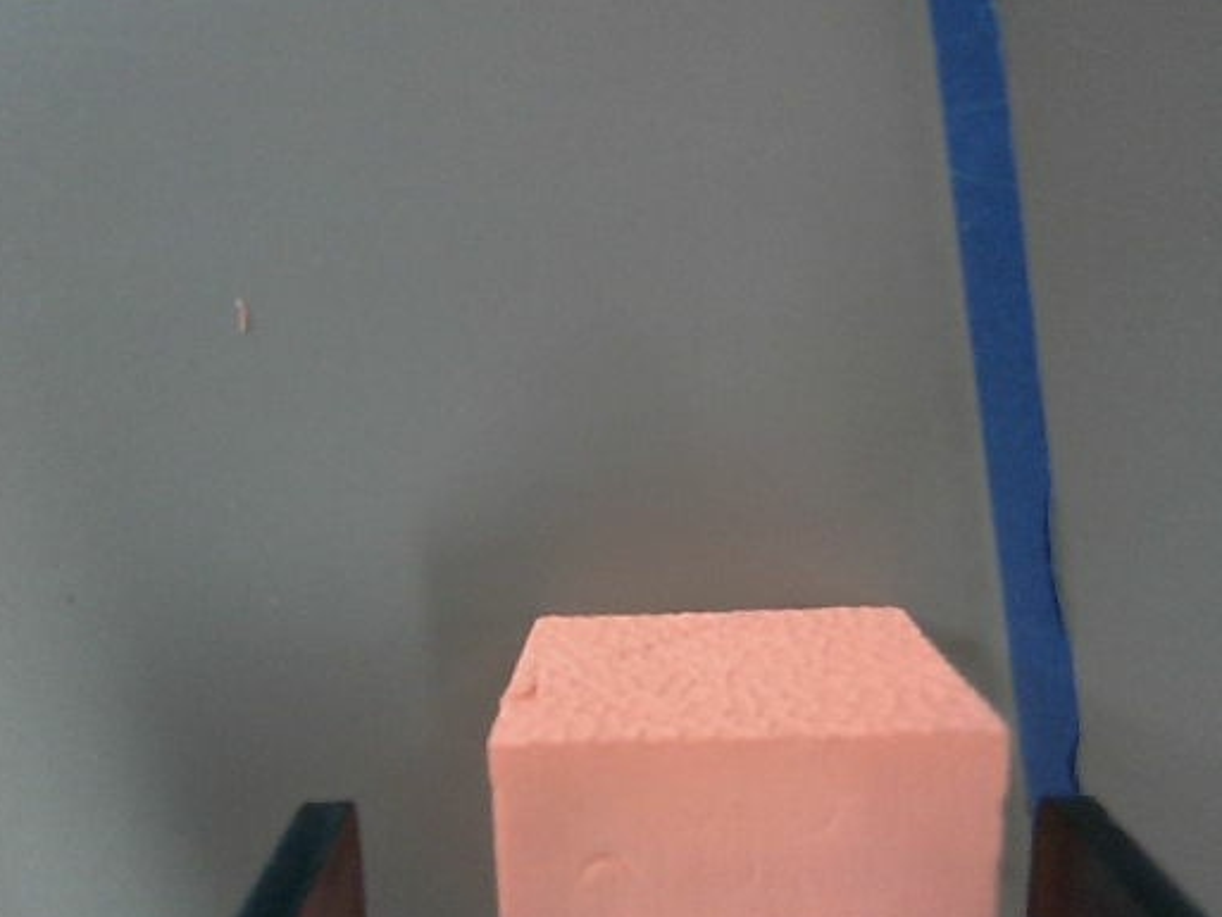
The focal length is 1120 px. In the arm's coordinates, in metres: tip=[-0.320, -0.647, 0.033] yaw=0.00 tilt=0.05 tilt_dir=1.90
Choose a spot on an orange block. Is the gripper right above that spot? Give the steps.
Orange block: at (749, 801)
Going straight down, the gripper lands at: (693, 831)
Error right in the image ≈ 0.006 m
Error up in the image ≈ 0.017 m
Image right, in the arm's axes = (cos(yaw), sin(yaw)) = (cos(0.00), sin(0.00)) = (1.000, 0.000)
Image up, in the arm's axes = (-sin(yaw), cos(yaw)) = (0.000, 1.000)
Move = error right × image right + error up × image up = 0.006 × (1.000, 0.000) + 0.017 × (0.000, 1.000) = (0.006, 0.017) m
New position = tip + move = (-0.320, -0.647) + (0.006, 0.017) = (-0.314, -0.630) m
Length of the move = √(0.006² + 0.017²) = 0.018 m
Lined up (within 0.02 m)? 0.018 < 0.02, so yes
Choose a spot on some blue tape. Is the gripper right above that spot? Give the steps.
Blue tape: at (970, 65)
Going straight down, the gripper lands at: (693, 831)
Error right in the image ≈ 0.043 m
Error up in the image ≈ 0.110 m
Image right, in the arm's axes = (cos(yaw), sin(yaw)) = (cos(0.00), sin(0.00)) = (1.000, 0.000)
Image up, in the arm's axes = (-sin(yaw), cos(yaw)) = (0.000, 1.000)
Move = error right × image right + error up × image up = 0.043 × (1.000, 0.000) + 0.110 × (0.000, 1.000) = (0.043, 0.110) m
New position = tip + move = (-0.320, -0.647) + (0.043, 0.110) = (-0.277, -0.537) m
Length of the move = √(0.043² + 0.110²) = 0.118 m
Lined up (within 0.02 m)? 0.118 ≥ 0.02, so no
